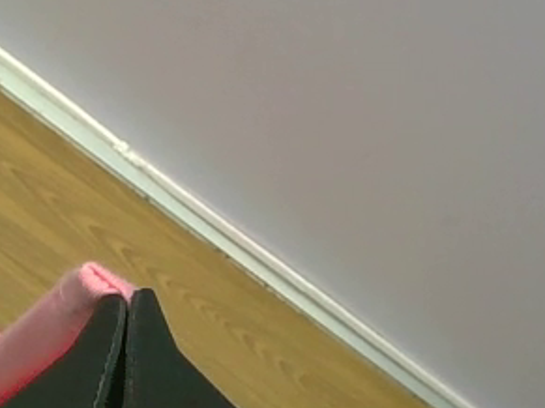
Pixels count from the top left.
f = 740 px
Query: How much depth separates point (345,116) from point (456,401)?
(1) 5 in
(2) 7 in
Result: 2
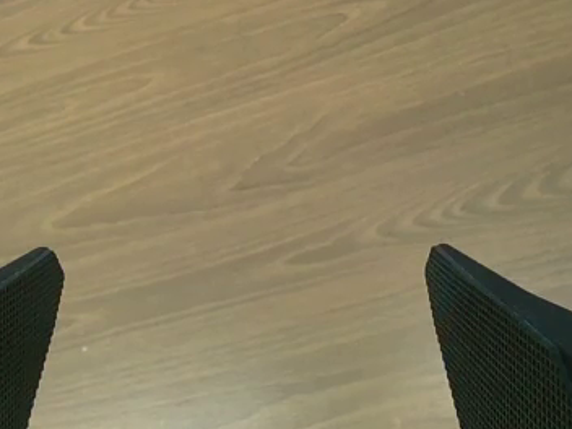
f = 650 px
Query: How much depth separates point (559,332) from point (507,174)?
(1) 11 in
(2) 7 in
Result: 1
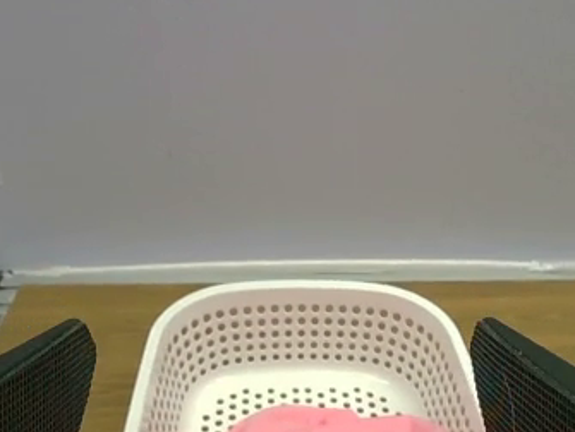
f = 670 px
Query: How much depth separates point (412,66) from point (404,242)?
(1) 6 in
(2) 4 in
Result: 2
